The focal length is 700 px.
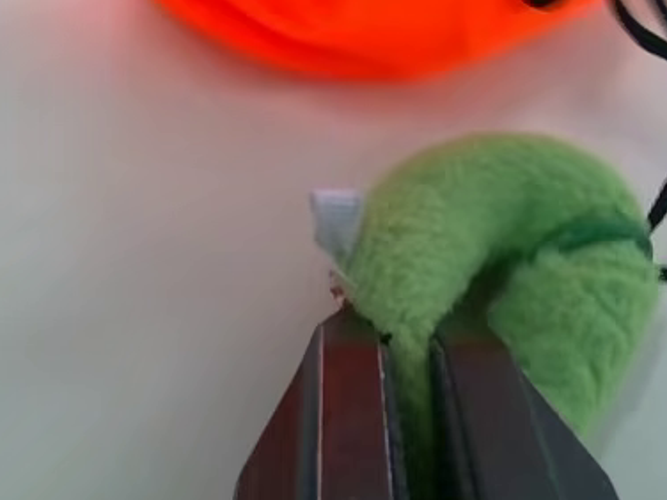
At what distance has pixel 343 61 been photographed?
133 millimetres

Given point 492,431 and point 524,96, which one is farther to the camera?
point 524,96

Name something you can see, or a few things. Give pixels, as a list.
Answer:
- black cord (650,39)
- fuzzy green ring (510,272)

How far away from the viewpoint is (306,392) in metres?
0.068

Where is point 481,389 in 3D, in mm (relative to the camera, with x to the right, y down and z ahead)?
(15, 14, 69)

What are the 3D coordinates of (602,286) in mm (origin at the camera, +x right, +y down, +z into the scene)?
(35, 5, 92)

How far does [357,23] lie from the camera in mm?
126

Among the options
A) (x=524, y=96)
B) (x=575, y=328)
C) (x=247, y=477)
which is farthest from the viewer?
(x=524, y=96)

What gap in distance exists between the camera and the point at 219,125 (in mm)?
130

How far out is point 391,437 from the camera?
6.3 centimetres

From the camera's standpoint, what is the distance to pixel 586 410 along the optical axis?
91 millimetres

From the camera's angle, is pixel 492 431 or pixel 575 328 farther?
pixel 575 328

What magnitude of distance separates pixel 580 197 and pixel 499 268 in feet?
0.047

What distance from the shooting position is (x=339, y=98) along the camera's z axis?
135mm

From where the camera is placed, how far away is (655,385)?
0.107 meters

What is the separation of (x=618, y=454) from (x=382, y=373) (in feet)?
0.174

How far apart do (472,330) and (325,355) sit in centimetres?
1.9
